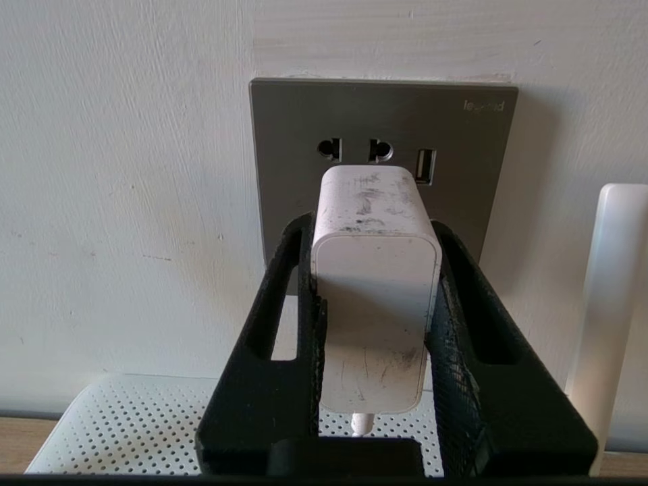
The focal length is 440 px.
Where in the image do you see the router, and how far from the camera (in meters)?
(121, 424), 0.208 meters

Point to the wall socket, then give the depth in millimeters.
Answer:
(471, 169), 158 millimeters

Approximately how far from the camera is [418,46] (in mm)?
146

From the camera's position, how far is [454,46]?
0.477 feet

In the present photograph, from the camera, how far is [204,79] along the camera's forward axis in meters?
0.157

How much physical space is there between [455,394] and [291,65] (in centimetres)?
12.0

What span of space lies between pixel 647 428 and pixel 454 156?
19.0 centimetres

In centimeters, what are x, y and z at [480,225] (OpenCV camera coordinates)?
(6.0, -0.7, 16.9)

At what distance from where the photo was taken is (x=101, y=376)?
9.29 inches

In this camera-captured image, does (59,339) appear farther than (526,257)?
Yes

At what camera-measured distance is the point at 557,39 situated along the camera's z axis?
0.142 meters

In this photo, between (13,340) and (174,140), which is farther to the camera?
(13,340)

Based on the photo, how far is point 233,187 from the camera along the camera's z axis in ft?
0.579

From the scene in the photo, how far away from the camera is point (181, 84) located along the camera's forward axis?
15.9 centimetres

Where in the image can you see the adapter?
[376,283]

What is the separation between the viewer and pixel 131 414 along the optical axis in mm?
213

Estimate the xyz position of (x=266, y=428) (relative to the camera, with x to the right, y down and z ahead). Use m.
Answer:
(-0.009, 0.029, 0.068)

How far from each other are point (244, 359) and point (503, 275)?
0.139 metres

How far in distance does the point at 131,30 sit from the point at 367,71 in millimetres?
83

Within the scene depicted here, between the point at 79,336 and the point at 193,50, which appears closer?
the point at 193,50
